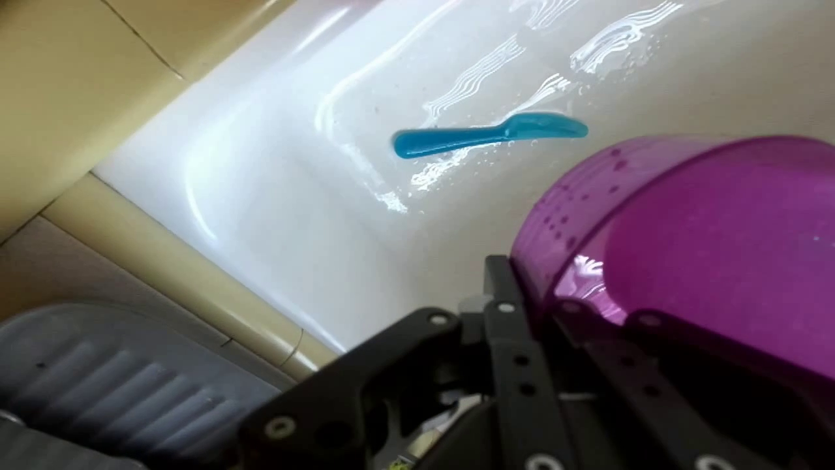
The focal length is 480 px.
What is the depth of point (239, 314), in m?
0.27
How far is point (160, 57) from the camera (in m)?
0.18
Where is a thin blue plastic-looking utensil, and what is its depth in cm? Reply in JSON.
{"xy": [419, 142], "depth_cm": 40.5}
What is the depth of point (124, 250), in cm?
22.9
